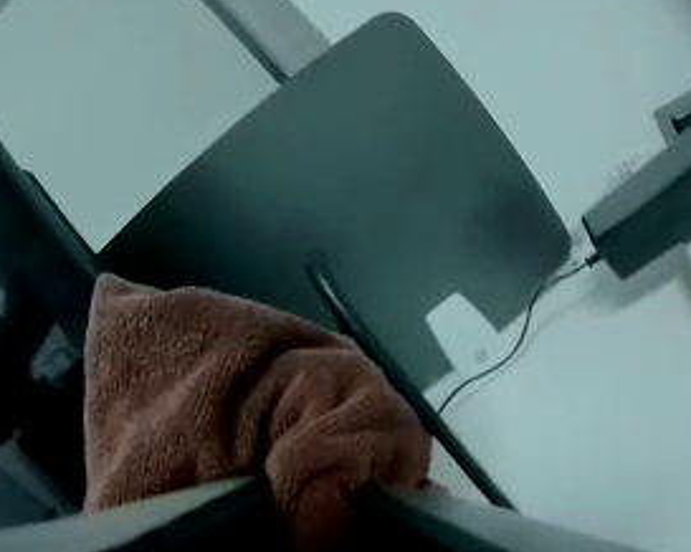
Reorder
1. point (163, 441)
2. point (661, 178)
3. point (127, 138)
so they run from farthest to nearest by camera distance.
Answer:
point (127, 138) → point (661, 178) → point (163, 441)

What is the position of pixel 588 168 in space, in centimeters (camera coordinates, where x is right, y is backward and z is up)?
(21.2, -29.9, 9.4)

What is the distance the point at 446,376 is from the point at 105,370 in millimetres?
252

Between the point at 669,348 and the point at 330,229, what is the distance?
0.22m

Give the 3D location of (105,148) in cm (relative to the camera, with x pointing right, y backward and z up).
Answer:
(-37.9, -52.5, 20.7)

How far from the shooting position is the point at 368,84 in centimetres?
25.8

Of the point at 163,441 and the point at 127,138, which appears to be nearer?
the point at 163,441

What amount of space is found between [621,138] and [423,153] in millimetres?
200

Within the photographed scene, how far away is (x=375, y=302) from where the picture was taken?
0.28 m

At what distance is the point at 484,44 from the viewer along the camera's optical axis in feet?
1.01

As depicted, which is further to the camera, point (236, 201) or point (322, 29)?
point (322, 29)

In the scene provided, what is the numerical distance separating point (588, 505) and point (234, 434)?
0.15 m

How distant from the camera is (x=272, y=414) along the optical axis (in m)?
0.10

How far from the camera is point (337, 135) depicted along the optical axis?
0.857 ft

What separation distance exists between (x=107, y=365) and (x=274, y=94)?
225 millimetres

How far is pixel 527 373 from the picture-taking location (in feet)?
0.77

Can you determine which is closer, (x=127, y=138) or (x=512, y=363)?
(x=512, y=363)

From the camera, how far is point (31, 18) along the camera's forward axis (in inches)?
19.20

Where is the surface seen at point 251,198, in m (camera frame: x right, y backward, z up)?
(-0.066, -0.263, 0.055)

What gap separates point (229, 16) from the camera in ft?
1.73

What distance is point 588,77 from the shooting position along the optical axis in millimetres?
304

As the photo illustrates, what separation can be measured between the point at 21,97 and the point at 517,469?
83.5 centimetres

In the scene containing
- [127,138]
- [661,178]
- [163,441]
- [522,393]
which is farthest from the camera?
[127,138]
